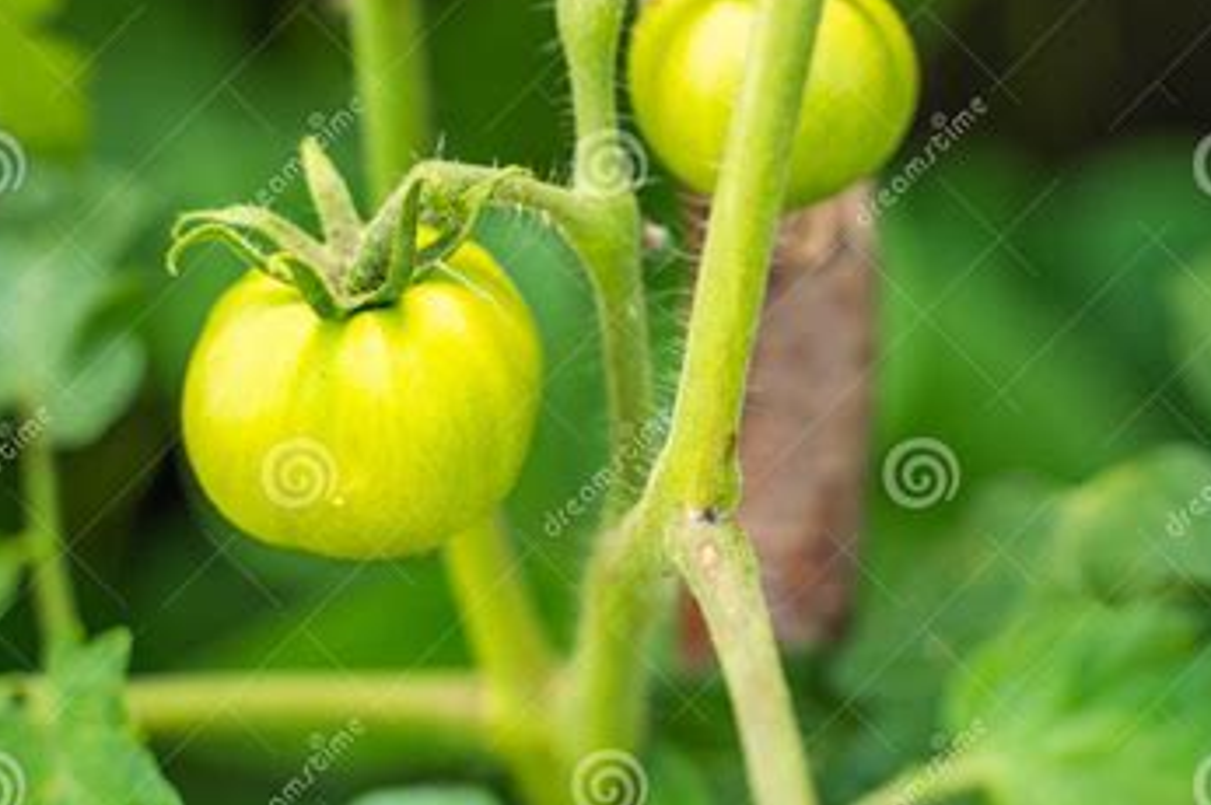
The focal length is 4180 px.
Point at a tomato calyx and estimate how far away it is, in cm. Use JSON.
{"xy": [348, 236], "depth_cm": 61.8}
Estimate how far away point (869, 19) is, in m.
0.660
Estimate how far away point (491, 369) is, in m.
0.617
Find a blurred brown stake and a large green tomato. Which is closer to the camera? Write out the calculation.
Blurred brown stake: at (803, 383), depth ≈ 77.5 cm
Large green tomato: at (365, 411), depth ≈ 60.9 cm
Compare the depths: 60.9 < 77.5
Closer: large green tomato
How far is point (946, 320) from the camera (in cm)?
89.3
